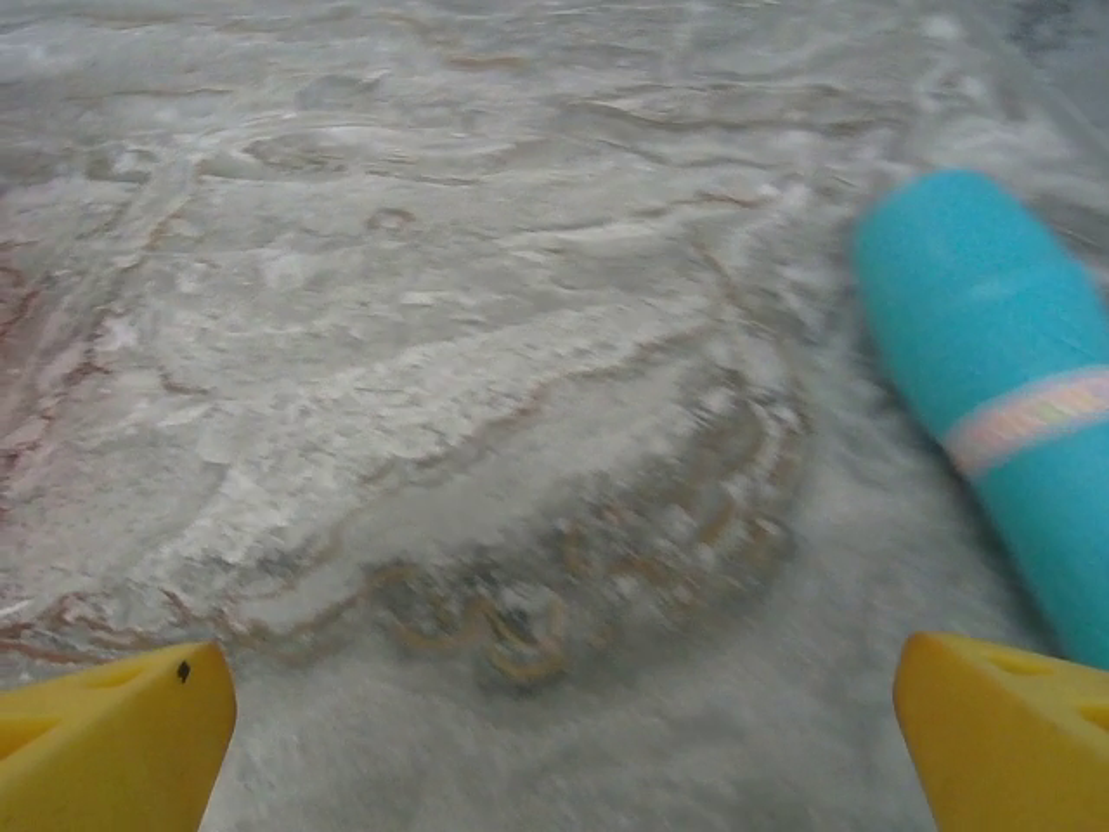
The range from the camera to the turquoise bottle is 0.140 metres.
